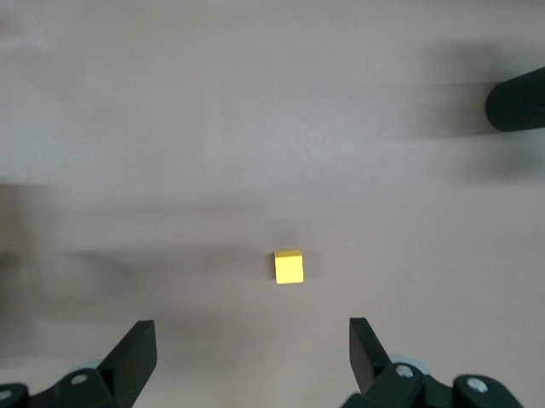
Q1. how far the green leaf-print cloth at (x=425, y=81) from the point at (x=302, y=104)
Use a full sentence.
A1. This photo doesn't show any green leaf-print cloth.

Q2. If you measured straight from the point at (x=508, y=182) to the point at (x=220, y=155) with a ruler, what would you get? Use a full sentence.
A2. The point at (x=508, y=182) and the point at (x=220, y=155) sit about 55.8 centimeters from each other.

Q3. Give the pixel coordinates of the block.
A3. (x=289, y=267)

